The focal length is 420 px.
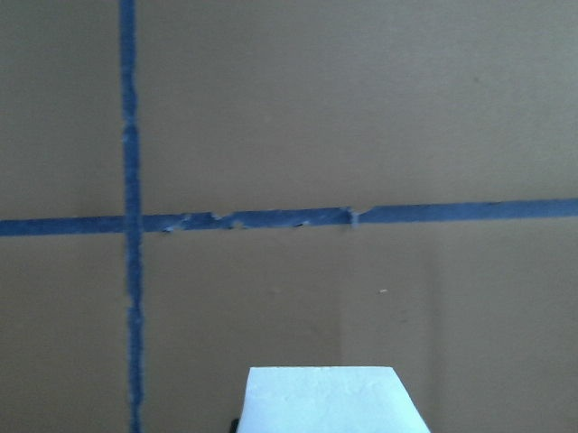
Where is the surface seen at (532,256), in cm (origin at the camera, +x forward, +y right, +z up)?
(22.9, 13.3, -2.3)

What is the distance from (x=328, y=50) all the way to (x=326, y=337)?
167 mm

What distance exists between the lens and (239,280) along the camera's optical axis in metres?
0.239

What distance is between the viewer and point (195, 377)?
0.775 feet

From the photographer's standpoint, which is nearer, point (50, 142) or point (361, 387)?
point (361, 387)

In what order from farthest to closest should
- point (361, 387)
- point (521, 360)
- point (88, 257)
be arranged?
1. point (88, 257)
2. point (521, 360)
3. point (361, 387)

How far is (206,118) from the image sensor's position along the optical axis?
24.8 cm

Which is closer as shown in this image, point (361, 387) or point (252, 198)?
point (361, 387)

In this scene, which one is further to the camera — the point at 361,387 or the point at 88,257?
the point at 88,257

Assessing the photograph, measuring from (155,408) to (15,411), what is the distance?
0.084 meters

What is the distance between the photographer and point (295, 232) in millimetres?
239

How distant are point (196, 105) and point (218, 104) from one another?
1.3 centimetres

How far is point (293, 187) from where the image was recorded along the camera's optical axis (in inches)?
9.51

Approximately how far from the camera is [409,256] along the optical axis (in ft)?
0.767

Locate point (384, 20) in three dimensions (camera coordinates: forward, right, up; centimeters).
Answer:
(24.6, 5.5, 11.5)

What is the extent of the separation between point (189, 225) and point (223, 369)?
0.084 m

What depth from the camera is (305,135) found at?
0.243 metres

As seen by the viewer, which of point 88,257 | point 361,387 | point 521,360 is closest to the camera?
point 361,387

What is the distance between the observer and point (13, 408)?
24.2 centimetres

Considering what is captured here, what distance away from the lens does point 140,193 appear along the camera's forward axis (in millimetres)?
247

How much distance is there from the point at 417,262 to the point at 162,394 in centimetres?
16.2

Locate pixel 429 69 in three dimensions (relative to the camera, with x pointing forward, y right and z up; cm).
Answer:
(24.1, 8.1, 8.4)

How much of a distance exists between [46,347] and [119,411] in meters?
0.057
